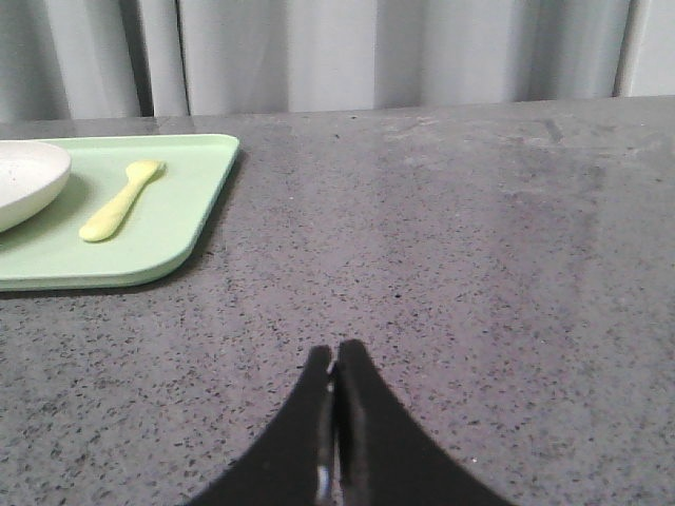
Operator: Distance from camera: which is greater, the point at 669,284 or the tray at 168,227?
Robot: The tray at 168,227
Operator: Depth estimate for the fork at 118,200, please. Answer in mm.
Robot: Approx. 393 mm
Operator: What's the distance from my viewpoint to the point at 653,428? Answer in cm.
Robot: Approx. 19.7 cm
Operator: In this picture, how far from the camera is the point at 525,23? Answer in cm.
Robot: Approx. 60.4 cm
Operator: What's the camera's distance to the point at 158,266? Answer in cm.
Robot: Approx. 28.9 cm
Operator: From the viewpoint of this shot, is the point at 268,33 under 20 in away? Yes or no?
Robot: No
